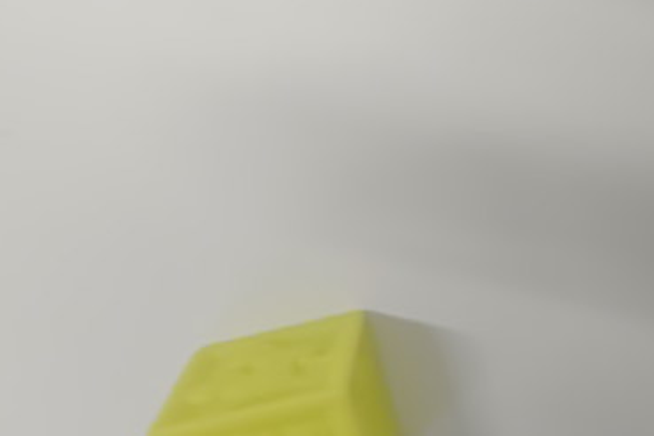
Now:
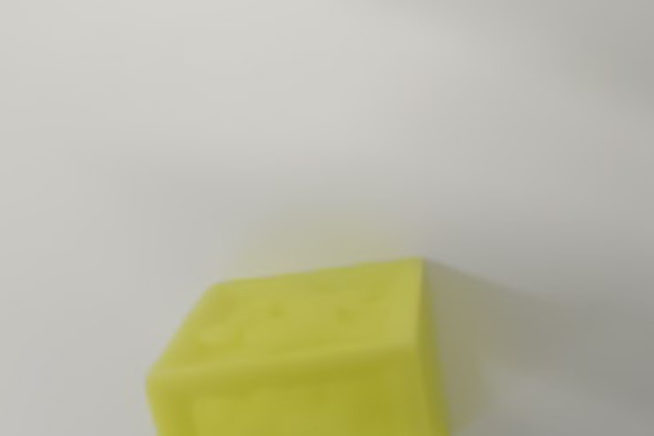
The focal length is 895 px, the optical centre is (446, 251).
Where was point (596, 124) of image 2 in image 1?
[489, 191]
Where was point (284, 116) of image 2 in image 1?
[239, 210]
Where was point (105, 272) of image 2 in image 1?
[112, 346]
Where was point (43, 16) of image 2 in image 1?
[40, 155]
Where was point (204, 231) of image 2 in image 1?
[187, 306]
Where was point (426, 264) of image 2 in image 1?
[367, 316]
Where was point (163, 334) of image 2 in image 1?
[165, 389]
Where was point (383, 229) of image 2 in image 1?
[330, 290]
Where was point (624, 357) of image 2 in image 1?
[539, 372]
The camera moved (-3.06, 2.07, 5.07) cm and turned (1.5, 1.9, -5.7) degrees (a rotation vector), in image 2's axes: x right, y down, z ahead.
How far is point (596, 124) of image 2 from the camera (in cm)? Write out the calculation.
Same point in image 1: (489, 191)
Lens distortion: small
Without the rotation = (489, 191) rotated by (-1.5, -1.9, 5.7) degrees = (464, 218)
Disparity in x = 464 - 596 = -132 px
Pixels from centre = 464 - 446 = 18 px
Depth = (focal length * move right - pixels from centre * move ahead) / disparity = (895 * (-3.06) - 18 * 5.07) / (-132) = (-2738.7 - 91.26) / (-132) = -2829.96 / (-132) = 21.4 cm
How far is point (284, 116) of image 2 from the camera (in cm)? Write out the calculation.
Same point in image 1: (239, 210)
Lens distortion: small
Without the rotation = (239, 210) rotated by (-1.5, -1.9, 5.7) degrees = (212, 211)
Disparity in y = 211 - 116 = 95 px
Pixels from centre = 211 - 251 = -40 px
Depth = (focal length * move down - pixels from centre * move ahead) / disparity = (895 * 2.07 - (-40) * 5.07) / 95 = (1852.65 - (-202.8)) / 95 = 2055.45 / 95 = 21.6 cm
